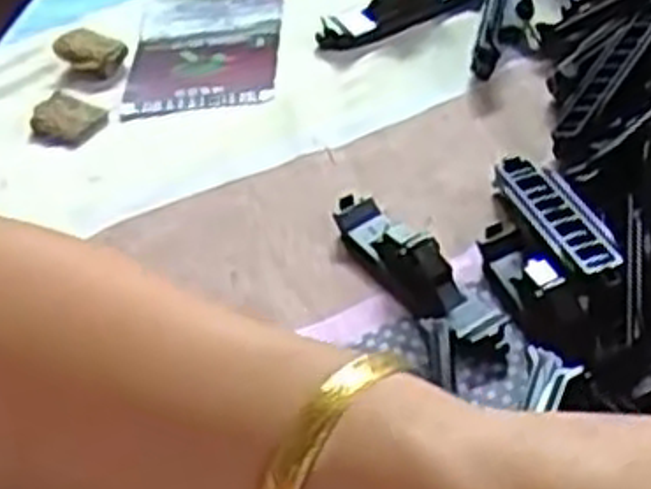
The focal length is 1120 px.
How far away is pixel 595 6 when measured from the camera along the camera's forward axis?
17.62 inches

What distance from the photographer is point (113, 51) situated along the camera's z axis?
47.6cm

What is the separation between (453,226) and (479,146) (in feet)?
0.152

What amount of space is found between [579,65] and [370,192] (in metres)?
0.098

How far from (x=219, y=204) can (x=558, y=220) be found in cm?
12.0

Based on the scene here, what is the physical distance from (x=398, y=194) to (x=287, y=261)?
5.0 centimetres

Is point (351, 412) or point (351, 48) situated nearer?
point (351, 412)

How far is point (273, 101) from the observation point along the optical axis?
1.447 ft

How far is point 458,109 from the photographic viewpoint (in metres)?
0.438

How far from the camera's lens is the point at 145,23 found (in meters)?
0.497

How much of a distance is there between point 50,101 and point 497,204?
0.185m

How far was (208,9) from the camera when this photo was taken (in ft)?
1.647

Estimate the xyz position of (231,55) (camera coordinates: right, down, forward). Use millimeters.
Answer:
(-38, -77, 471)

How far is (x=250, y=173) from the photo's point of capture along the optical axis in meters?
0.415

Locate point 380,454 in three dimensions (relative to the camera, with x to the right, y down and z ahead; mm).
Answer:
(11, 40, 210)

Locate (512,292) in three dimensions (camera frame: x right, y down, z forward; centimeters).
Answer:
(6.1, 1.6, 36.1)

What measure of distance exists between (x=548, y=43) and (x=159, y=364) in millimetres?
265

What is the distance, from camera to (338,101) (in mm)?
442

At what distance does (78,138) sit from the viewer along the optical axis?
444 millimetres
